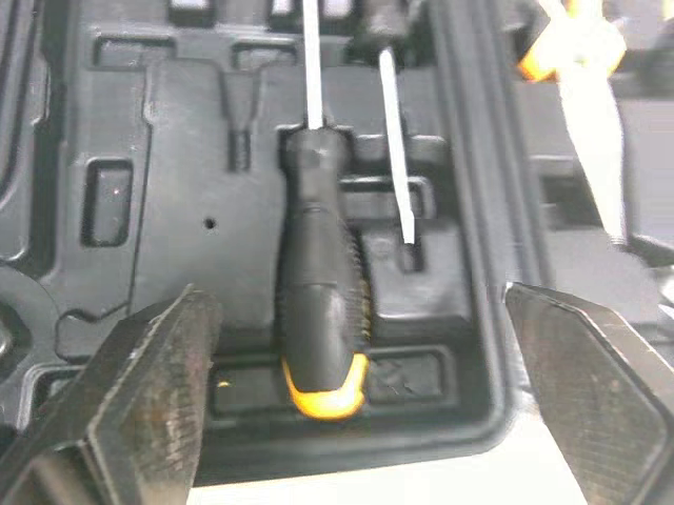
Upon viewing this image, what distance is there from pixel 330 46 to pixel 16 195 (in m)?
0.115

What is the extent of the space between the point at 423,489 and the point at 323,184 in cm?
10.0

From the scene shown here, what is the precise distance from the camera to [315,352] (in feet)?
0.357

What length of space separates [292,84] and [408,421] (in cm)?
11.2

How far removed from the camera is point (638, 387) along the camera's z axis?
57 mm

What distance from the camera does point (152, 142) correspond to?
0.411ft

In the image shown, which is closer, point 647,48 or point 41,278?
point 41,278

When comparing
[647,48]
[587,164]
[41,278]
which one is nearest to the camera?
[41,278]

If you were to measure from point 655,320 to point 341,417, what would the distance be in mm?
103

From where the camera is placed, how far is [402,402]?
127mm

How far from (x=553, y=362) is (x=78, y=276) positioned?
12.7cm

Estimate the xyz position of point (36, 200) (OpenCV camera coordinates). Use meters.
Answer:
(-0.088, -0.016, 0.120)

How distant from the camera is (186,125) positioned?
0.422ft

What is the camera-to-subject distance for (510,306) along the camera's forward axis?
10.3cm

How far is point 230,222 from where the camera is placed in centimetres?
12.2

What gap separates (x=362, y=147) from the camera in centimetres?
13.8

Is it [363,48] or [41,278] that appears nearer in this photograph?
[41,278]

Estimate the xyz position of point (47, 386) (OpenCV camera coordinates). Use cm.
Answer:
(-8.2, 3.8, 11.6)

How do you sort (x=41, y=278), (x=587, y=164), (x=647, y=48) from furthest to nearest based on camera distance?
1. (x=647, y=48)
2. (x=587, y=164)
3. (x=41, y=278)

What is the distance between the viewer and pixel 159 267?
4.60 inches

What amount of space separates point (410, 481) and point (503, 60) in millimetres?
143

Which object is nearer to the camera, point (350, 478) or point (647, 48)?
point (350, 478)

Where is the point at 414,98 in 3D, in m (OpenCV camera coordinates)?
(0.026, -0.053, 0.141)
